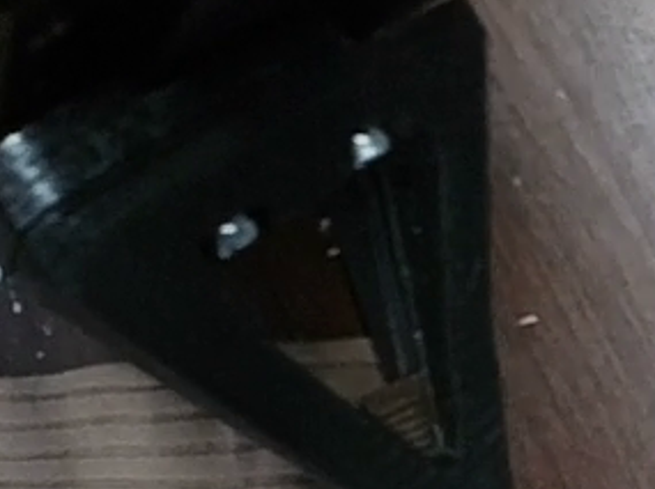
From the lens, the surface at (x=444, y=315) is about 110 mm away.
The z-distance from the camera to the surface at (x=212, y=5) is 66 mm.
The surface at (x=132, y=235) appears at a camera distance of 80 mm.
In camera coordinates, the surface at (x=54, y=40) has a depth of 69 mm.
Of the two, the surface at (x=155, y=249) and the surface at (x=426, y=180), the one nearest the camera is the surface at (x=155, y=249).
